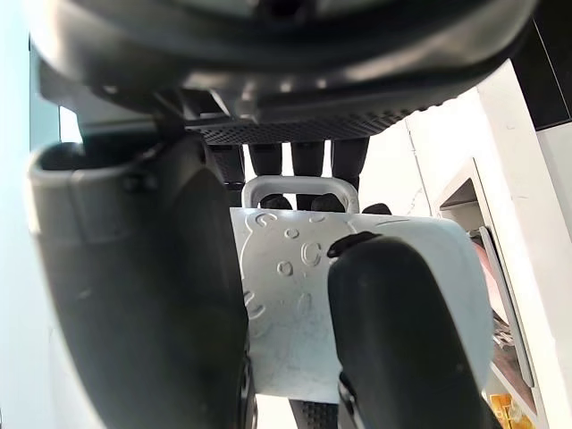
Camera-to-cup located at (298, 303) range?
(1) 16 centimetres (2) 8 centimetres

(2) 8 centimetres

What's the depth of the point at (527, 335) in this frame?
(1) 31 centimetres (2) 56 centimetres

(1) 31 centimetres

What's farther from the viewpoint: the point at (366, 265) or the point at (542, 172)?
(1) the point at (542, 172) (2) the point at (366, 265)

(1) the point at (542, 172)

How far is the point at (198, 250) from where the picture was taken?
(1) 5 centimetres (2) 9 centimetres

(1) 5 centimetres

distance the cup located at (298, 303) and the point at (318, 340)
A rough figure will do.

1 centimetre.

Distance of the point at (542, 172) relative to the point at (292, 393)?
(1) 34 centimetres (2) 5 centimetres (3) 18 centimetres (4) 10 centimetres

(1) 34 centimetres

